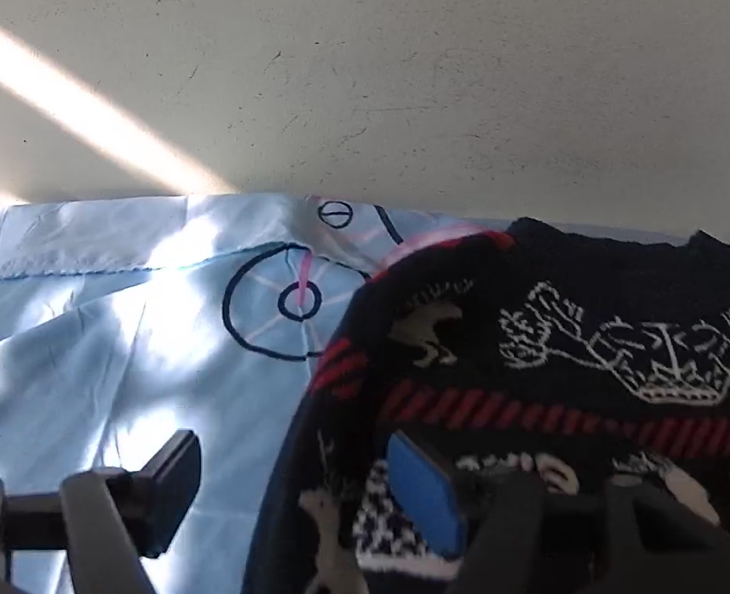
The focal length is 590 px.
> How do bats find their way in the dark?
Many bats use echolocation, making sounds and listening for the echoes.
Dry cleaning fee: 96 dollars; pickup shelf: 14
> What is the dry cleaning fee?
96 dollars
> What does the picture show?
A robot gripper is positioned over a dark patterned sweater lying on light blue fabric.
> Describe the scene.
A dark knitted sweater with cream figures and red striped bands lies on light blue fabric printed with dark circles. Behind it is a plain, scuffed pale surface crossed by a bright streak of sunlight. Dark gripper fingers reach in from the bottom of the view.
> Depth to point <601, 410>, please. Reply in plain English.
The camera is 23.4cm from point <601, 410>.
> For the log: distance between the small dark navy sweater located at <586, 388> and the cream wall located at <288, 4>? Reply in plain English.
I get 24.3cm.
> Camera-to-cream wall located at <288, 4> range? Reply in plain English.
Estimated at 28.3cm.
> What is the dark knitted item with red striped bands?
A patterned sweater
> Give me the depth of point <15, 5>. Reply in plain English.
About 25.9cm.
